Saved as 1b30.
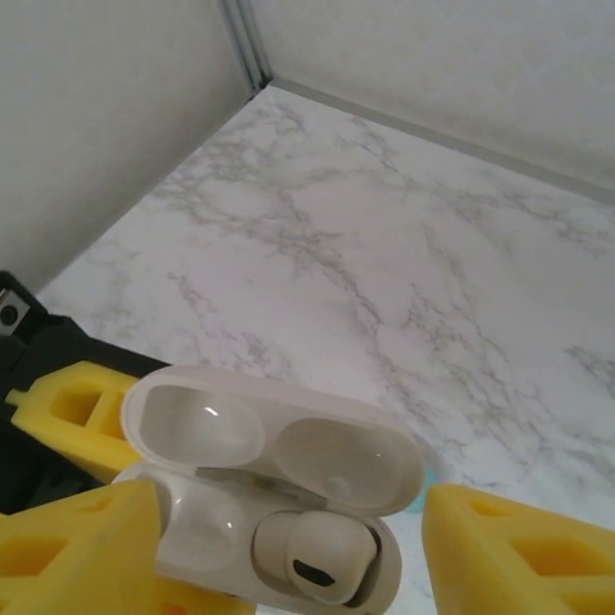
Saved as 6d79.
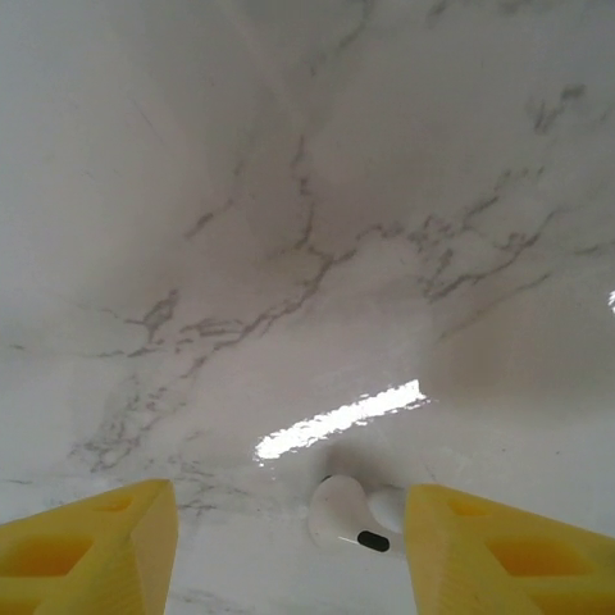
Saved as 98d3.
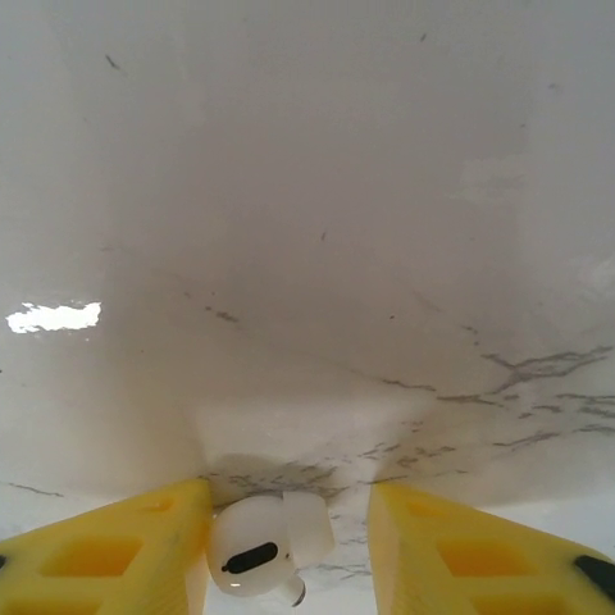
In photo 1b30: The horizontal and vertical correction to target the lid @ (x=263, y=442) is 6 millimeters left and 8 millimeters up.
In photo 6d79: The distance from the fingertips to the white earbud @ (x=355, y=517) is 29 millimeters.
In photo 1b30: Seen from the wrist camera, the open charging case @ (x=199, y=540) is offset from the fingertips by 18 millimeters left.
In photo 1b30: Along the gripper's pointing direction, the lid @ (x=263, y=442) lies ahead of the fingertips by 6 millimeters.
